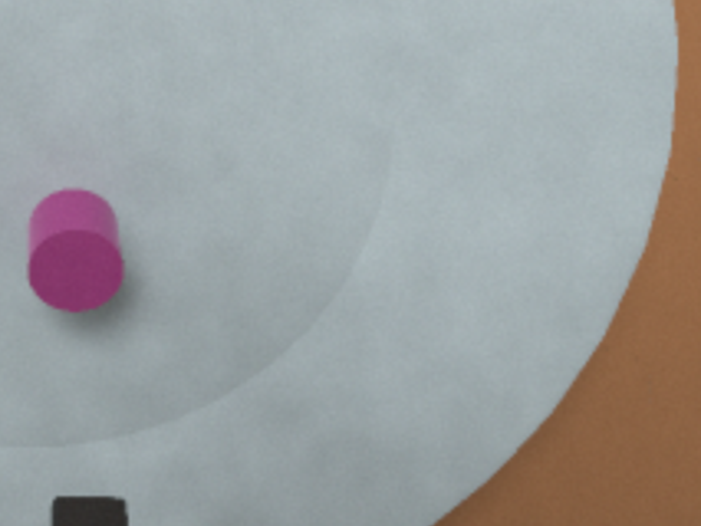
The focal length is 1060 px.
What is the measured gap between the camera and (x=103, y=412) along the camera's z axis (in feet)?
0.803

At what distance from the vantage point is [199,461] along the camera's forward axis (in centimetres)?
25.5

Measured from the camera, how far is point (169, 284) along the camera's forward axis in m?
0.231

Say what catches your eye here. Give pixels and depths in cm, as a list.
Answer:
- cap [74, 251]: 20.0 cm

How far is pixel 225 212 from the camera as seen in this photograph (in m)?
0.225

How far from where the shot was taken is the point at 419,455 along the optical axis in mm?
257
